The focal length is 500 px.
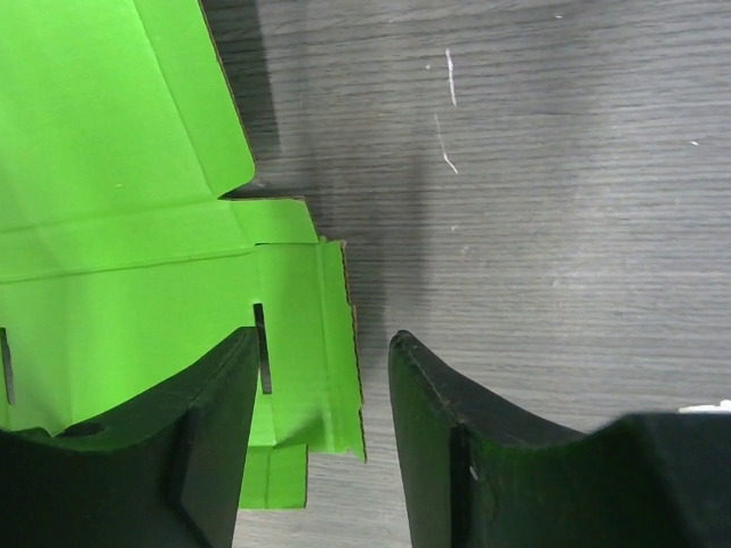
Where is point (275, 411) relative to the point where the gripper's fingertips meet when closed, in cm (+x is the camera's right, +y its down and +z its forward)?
(-1.8, 2.9, 2.5)

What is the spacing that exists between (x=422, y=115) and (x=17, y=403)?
0.20 meters

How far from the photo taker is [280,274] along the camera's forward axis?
174 millimetres

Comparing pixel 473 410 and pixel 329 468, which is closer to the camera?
pixel 473 410

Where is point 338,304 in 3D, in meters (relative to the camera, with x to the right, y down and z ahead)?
(-0.009, 0.010, 0.168)

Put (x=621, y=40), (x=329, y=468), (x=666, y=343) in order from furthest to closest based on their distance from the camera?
(x=329, y=468), (x=666, y=343), (x=621, y=40)

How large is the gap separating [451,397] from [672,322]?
4.76 inches

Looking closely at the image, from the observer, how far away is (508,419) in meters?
0.08

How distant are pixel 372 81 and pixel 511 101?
0.04 meters

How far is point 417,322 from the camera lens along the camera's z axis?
18.7 centimetres

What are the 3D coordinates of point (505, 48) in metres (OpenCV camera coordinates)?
(0.042, -0.068, 0.153)

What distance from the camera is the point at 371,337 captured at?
0.19 meters

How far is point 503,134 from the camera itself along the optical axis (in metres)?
0.16

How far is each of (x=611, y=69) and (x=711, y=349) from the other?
100mm

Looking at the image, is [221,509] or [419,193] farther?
[419,193]

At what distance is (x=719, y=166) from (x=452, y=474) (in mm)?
140

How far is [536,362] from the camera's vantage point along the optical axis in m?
0.19

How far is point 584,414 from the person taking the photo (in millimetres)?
190

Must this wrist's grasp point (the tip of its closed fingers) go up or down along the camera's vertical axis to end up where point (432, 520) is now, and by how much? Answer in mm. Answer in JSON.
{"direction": "down", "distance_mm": 23}

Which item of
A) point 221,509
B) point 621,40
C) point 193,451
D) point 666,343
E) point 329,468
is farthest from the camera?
point 329,468

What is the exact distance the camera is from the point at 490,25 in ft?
0.50

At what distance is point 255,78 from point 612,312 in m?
0.15

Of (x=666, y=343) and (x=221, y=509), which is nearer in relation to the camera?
(x=221, y=509)

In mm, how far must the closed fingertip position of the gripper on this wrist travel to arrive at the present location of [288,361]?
29

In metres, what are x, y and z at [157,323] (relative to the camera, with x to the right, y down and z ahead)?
(-0.081, 0.019, 0.186)

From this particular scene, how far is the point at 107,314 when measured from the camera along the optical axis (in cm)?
19.0

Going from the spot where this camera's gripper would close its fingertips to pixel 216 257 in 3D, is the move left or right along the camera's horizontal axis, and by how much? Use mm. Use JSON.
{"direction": "left", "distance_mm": 41}
